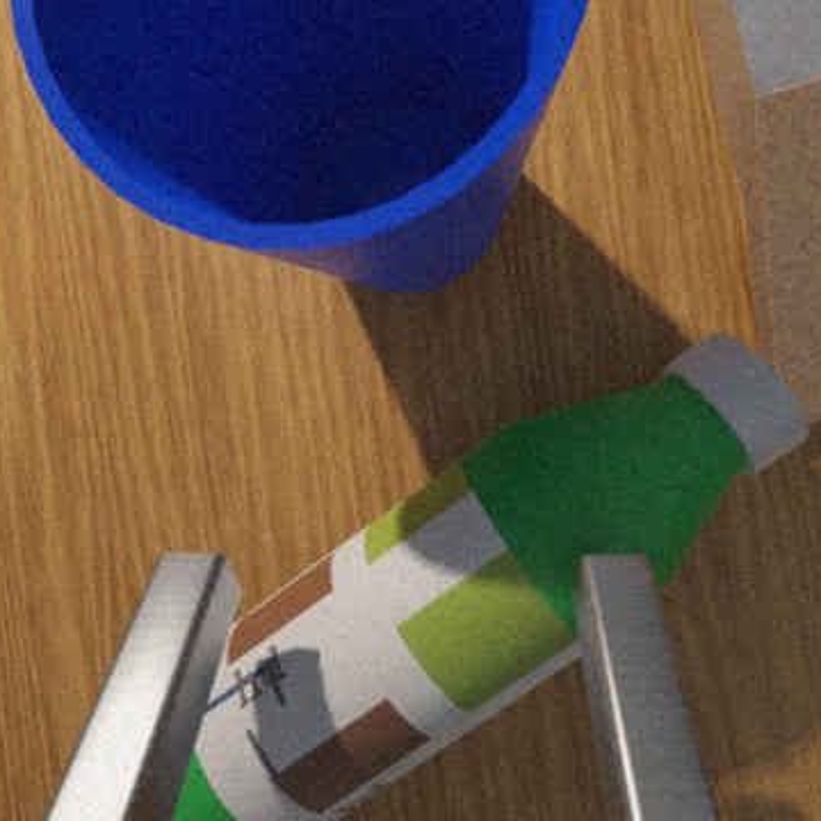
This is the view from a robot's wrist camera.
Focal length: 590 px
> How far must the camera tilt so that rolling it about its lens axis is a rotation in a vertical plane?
81°
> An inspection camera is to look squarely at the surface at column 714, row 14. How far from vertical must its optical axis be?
90°
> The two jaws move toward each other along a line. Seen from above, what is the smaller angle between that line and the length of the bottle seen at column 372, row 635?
36°
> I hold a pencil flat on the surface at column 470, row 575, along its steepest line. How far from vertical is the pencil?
75°
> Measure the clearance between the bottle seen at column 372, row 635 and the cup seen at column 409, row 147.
3.7 cm
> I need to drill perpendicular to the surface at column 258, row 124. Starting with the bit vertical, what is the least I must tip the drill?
83°
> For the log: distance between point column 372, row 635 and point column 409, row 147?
12.3 cm
